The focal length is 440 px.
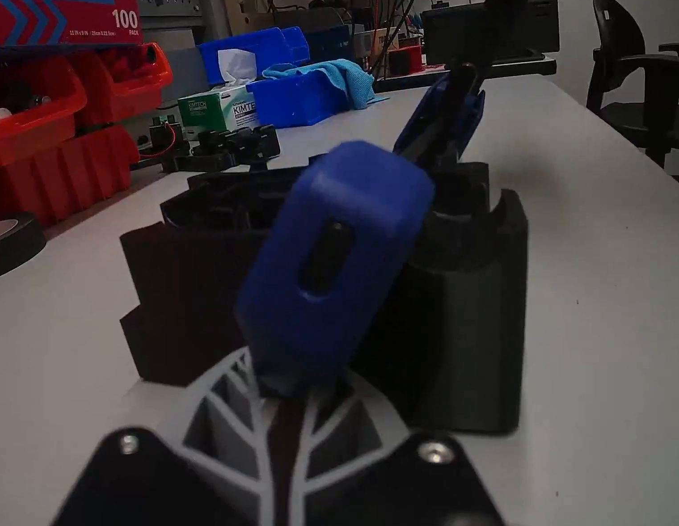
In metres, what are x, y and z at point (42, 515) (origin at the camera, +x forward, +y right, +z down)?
(0.109, -0.085, 0.076)

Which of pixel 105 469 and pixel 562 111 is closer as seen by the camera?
pixel 105 469

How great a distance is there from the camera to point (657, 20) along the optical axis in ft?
6.646

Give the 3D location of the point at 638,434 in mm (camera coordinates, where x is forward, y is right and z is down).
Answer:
(115, 83, 47)

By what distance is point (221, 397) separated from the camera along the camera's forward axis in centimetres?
10.0

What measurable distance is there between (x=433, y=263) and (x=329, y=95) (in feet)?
2.080

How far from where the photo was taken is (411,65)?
108.1 centimetres

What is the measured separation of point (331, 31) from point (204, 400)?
1.083 metres

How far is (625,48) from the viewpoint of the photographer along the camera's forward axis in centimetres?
132.9

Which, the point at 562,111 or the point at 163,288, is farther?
the point at 562,111

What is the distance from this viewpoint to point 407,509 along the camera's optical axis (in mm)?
65

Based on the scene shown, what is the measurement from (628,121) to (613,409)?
1.566 m

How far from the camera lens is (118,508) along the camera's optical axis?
6.1 cm

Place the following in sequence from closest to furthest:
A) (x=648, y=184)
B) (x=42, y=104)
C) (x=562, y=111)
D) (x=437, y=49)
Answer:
(x=648, y=184) < (x=42, y=104) < (x=562, y=111) < (x=437, y=49)

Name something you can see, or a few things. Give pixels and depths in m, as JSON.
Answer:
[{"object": "clamp", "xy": [331, 257], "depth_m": 0.081}]

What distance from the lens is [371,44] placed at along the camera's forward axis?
3.480 feet

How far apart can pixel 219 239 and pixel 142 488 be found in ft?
0.248

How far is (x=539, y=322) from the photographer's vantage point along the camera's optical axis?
16.5 cm
